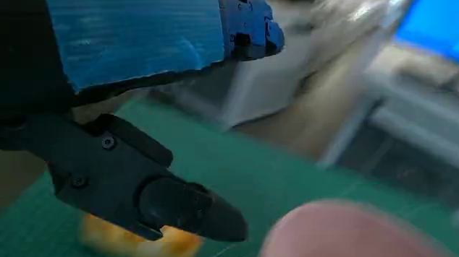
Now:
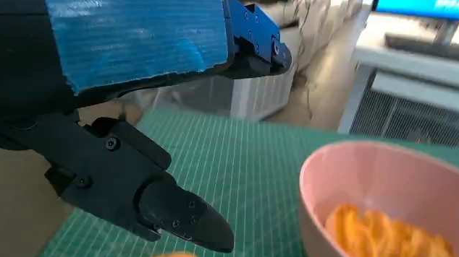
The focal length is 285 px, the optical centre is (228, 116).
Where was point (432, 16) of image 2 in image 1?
[451, 59]
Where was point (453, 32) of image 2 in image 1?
out of view
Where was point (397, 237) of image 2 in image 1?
out of view
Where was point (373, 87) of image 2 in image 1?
[372, 121]
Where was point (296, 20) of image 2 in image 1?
[313, 27]
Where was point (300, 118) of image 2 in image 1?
[293, 126]
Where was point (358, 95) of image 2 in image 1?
[355, 120]
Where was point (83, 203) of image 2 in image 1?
on the gripper
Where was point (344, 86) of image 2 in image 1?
[345, 103]
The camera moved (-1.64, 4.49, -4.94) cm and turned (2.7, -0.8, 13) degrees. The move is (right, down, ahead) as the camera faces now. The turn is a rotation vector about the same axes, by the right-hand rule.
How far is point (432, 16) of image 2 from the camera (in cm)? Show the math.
Match in image 1: (451, 59)
Lens distortion: small
Corrected for the turn = (451, 59) rotated by (-2.7, 0.8, -13) degrees = (438, 23)
Disparity in y = 23 - 16 = 7 px, too small to triangulate
Depth by eye ≈ 99.9 cm
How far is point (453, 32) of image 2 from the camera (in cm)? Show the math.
Match in image 1: out of view, so can't triangulate
Depth by eye ≈ 105.0 cm
